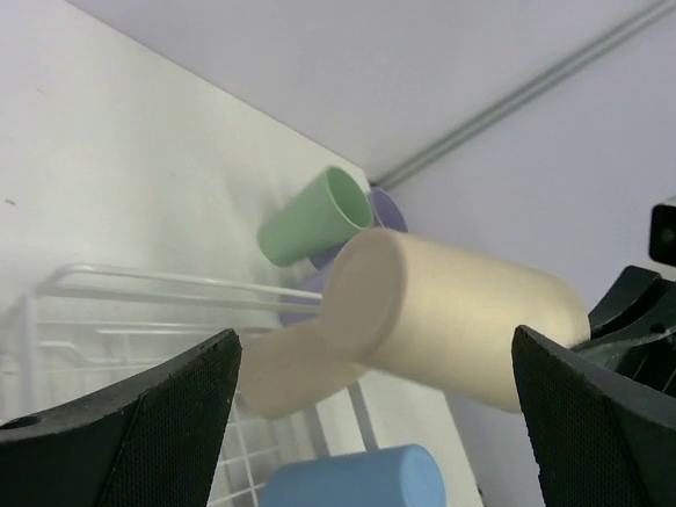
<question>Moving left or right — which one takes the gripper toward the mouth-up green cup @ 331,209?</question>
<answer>left</answer>
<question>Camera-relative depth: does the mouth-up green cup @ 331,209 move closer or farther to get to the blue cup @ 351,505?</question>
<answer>closer</answer>
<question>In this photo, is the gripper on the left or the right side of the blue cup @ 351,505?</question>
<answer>right</answer>
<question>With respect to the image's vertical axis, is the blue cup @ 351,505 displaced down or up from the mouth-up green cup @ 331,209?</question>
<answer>down</answer>
